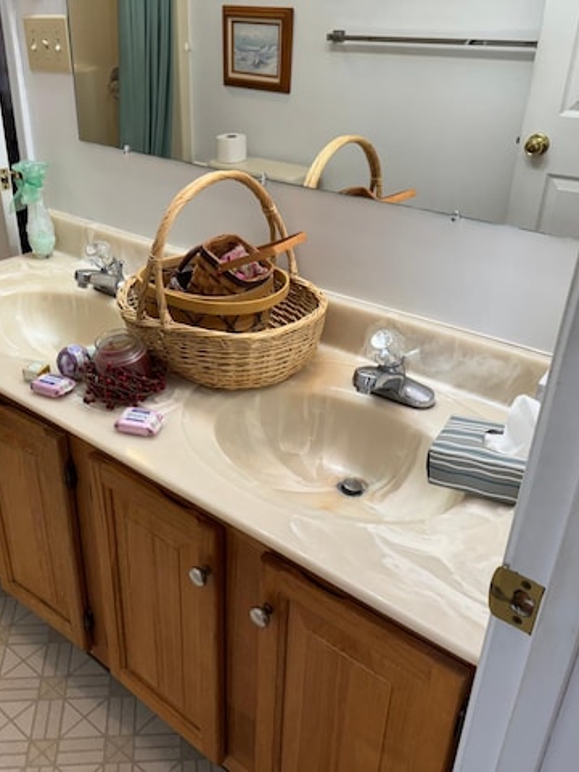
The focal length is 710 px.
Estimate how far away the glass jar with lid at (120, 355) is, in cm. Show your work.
Endpoints: (91, 357), (149, 357)
Real size ≈ 9.3 cm
Apparent size = 149 − 91 = 58 px
Distance from the camera = focal length × real size ÷ apparent size = 710 × 9.3 ÷ 58 = 113.8 cm
